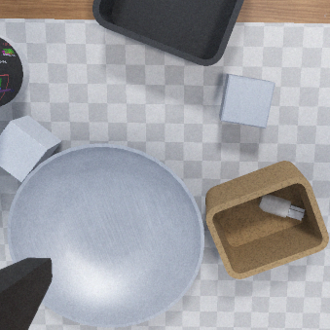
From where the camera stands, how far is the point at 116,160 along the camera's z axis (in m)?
0.403

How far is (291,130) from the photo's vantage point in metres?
0.397

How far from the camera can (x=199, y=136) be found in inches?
16.01

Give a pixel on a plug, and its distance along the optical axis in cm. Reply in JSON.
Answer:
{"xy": [280, 206], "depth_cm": 40.2}

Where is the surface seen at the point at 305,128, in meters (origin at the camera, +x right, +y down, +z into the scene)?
(0.134, -0.034, 0.396)

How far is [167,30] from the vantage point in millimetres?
382

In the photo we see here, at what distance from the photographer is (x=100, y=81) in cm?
40.2

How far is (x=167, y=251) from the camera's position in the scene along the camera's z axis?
1.400 feet

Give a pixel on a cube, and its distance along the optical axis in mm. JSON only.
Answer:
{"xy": [23, 147], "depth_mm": 383}

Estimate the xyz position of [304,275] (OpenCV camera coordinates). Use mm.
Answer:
(143, 113, 432)

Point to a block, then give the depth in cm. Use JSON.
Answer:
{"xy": [246, 100], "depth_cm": 35.5}

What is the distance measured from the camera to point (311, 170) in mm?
405

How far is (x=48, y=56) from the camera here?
1.314 ft

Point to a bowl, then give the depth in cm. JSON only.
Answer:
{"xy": [108, 233], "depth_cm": 43.5}

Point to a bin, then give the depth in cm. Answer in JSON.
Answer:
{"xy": [259, 228], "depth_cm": 42.1}
